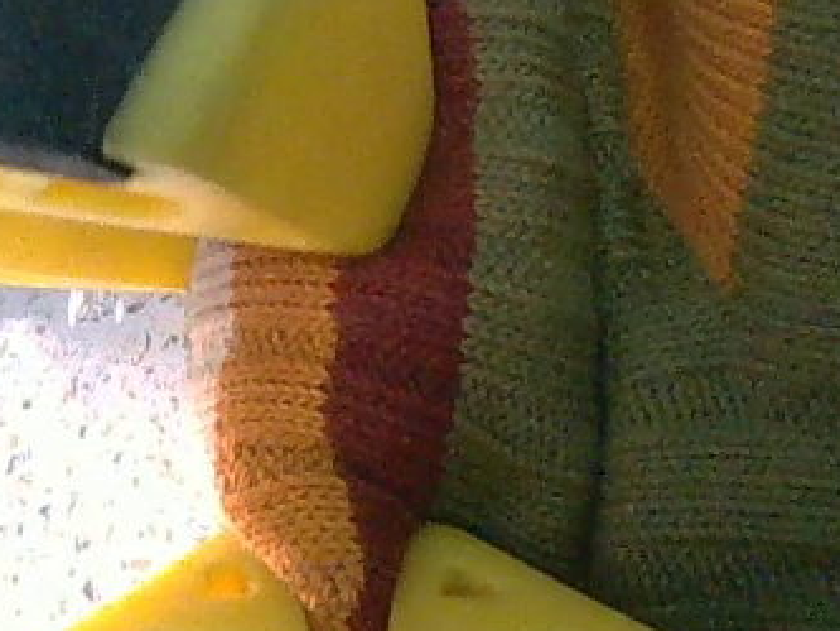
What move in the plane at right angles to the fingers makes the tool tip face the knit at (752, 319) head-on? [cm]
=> Right 3.4 cm / up 2.7 cm
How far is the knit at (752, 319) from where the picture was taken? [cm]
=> 8.6 cm
